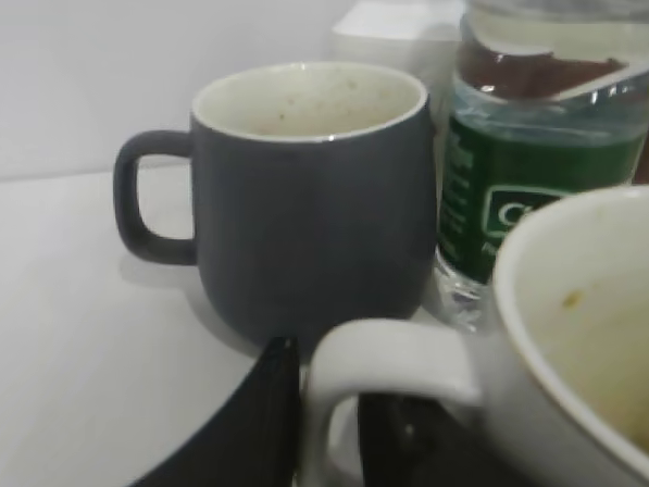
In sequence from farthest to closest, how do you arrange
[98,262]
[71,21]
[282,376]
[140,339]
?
[71,21]
[98,262]
[140,339]
[282,376]

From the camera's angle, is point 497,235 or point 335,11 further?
point 335,11

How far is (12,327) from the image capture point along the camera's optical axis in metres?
0.209

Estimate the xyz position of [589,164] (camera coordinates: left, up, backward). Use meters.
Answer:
(-0.074, 0.022, -0.152)

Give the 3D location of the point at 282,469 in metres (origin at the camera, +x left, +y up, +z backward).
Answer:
(0.007, -0.036, -0.086)

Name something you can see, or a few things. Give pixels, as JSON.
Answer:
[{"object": "white cup", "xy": [556, 349]}]

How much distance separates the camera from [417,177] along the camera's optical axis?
0.550ft

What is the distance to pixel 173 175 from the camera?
315mm

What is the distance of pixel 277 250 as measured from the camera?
160mm

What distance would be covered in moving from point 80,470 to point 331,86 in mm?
156

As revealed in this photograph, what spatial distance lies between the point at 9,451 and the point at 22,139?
21.5cm

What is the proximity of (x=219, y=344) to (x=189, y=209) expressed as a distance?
0.105m

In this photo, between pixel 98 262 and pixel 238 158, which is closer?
pixel 238 158

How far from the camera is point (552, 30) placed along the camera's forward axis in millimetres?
139

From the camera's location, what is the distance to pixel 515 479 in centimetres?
6.9

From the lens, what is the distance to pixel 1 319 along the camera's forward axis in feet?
0.702

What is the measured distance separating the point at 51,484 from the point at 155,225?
0.458ft

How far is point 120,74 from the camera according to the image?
12.11 inches
